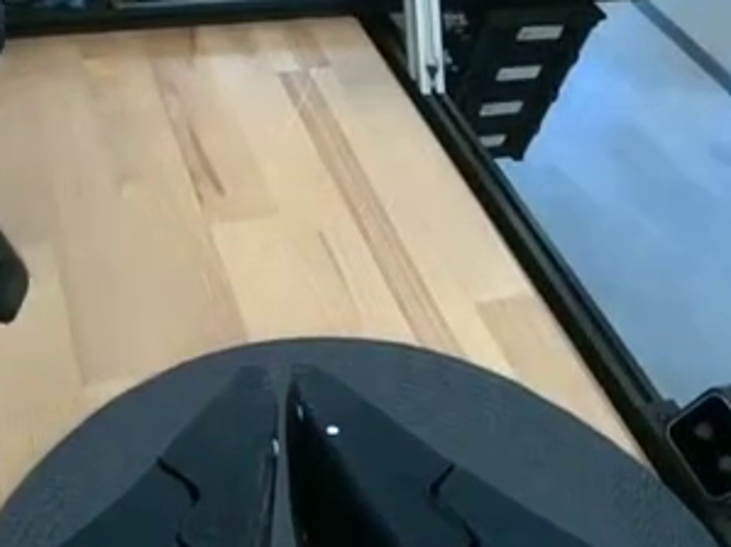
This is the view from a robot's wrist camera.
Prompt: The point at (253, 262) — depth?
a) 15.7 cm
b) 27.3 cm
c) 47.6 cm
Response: c)

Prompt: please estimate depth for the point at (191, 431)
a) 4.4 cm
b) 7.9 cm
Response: b)

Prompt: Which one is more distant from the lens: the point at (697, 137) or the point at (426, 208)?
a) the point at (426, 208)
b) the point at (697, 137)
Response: b)

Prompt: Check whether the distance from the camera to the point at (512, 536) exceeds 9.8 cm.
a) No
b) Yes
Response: a)

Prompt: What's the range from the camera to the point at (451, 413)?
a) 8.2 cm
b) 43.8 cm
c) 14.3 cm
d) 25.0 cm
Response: b)

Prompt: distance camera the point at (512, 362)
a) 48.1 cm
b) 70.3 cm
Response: a)

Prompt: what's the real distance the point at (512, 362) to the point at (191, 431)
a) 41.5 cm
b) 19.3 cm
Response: a)

